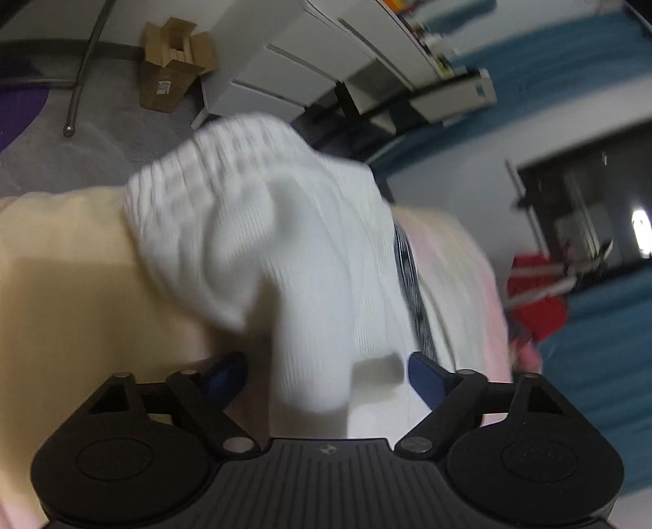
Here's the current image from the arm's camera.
1. In this picture, how far from the camera is pixel (302, 519)?
0.05 metres, roughly.
2. How far back from the lens is pixel (552, 298)?
Close to 1.22 metres.
3. Is it the case that pixel (556, 300) is closer to the camera than pixel (513, 203)? Answer yes or no.
Yes
